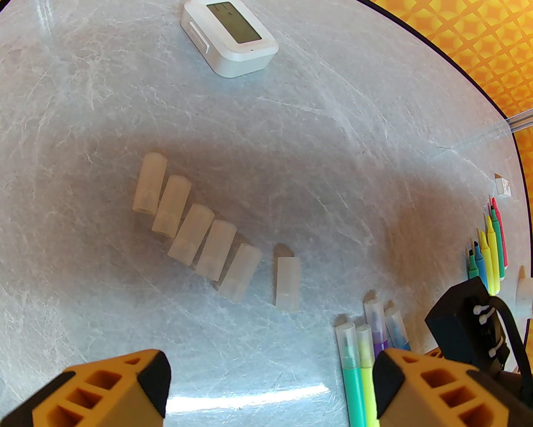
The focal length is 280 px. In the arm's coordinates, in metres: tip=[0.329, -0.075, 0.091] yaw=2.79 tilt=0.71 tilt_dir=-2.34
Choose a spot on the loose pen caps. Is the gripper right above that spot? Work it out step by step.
Loose pen caps: at (200, 233)
Going straight down, the gripper lands at: (206, 317)
Offset right in the picture: about -0.005 m
Offset up in the picture: about 0.052 m
Picture right, in the arm's axes = (cos(yaw), sin(yaw)) = (cos(2.79), sin(2.79)) = (-0.939, 0.344)
Picture up, in the arm's axes = (-sin(yaw), cos(yaw)) = (-0.344, -0.939)
Move = offset right * picture right + offset up * picture up = -0.005 * (-0.939, 0.344) + 0.052 * (-0.344, -0.939) = (-0.013, -0.051) m
Target = tip + move = (0.329, -0.075) + (-0.013, -0.051) = (0.316, -0.126) m
Distance to move = sqrt((-0.013)^2 + (-0.051)^2) = 0.053 m
Lined up (within 0.02 m)? 0.053 >= 0.02, so no
